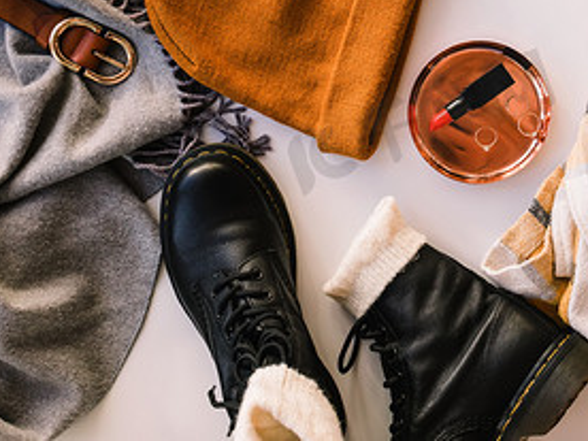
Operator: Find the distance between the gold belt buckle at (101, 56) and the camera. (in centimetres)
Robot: It's about 73.8cm away.
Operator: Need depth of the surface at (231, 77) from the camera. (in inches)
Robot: The depth is 28.4in.
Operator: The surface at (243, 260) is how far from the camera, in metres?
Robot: Roughly 0.744m.
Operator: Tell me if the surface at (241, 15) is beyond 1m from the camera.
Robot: no
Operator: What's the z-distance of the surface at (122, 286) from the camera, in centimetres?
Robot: Somewhere near 74.3cm.
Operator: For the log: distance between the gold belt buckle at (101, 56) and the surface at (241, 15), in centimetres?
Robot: approx 11.8cm
